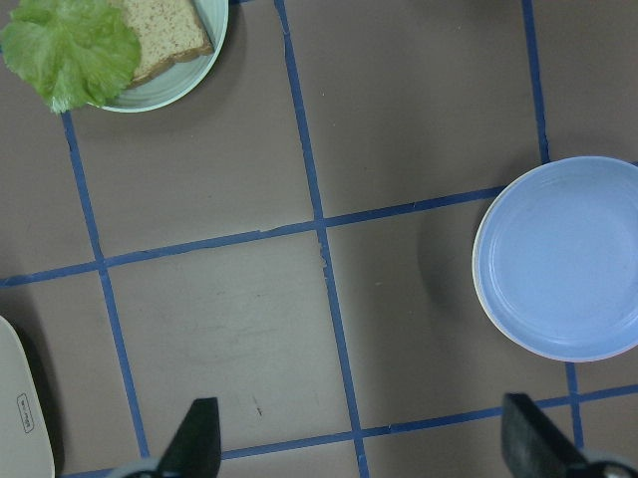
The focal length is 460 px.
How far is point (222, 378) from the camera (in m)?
0.514
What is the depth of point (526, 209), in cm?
47.6
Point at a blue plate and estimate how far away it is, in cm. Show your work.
Position in the image: (554, 261)
Edges: (555, 162), (555, 358)
Apparent size = 358 − 162 = 196 px
Actual size ≈ 19.8 cm
Distance = focal length × actual size ÷ apparent size = 460 × 19.8 ÷ 196 = 46.5 cm
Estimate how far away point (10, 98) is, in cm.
48.6
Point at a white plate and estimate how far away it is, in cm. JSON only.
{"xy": [177, 80], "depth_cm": 47.2}
